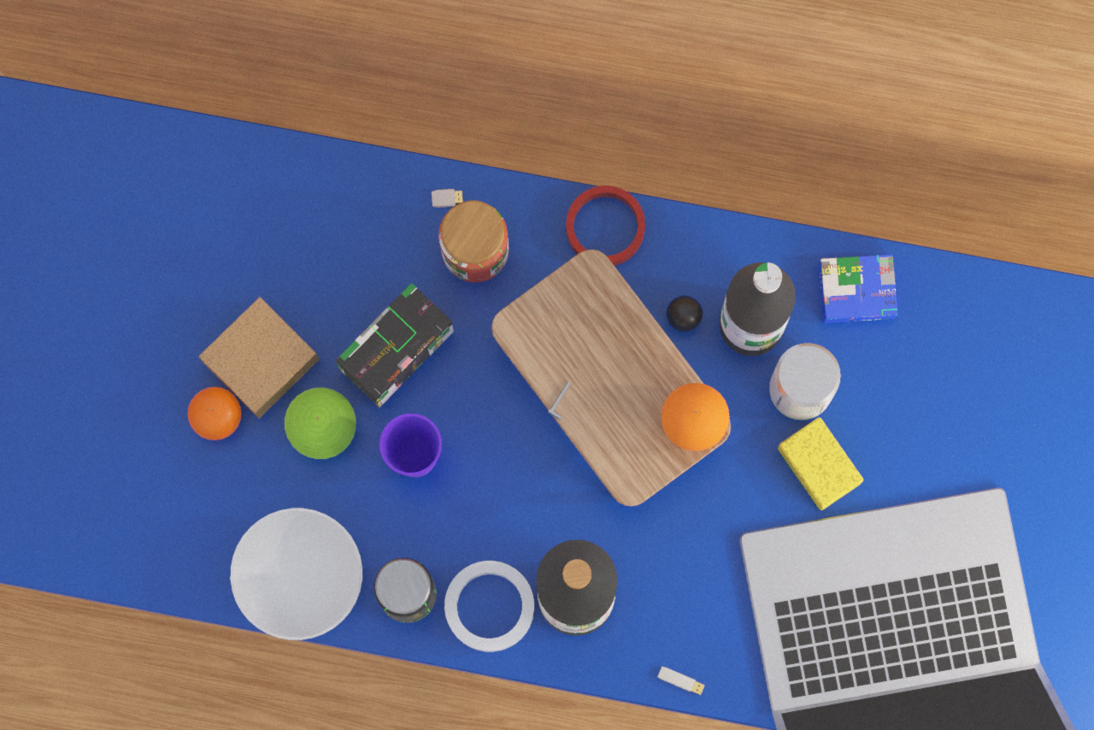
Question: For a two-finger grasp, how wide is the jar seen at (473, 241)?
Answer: 0.08 metres

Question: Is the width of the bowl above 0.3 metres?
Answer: nope

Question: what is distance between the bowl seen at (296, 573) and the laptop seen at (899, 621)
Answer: 0.70 metres

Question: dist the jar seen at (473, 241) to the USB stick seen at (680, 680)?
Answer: 0.56 metres

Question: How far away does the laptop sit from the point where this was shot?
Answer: 3.50 metres

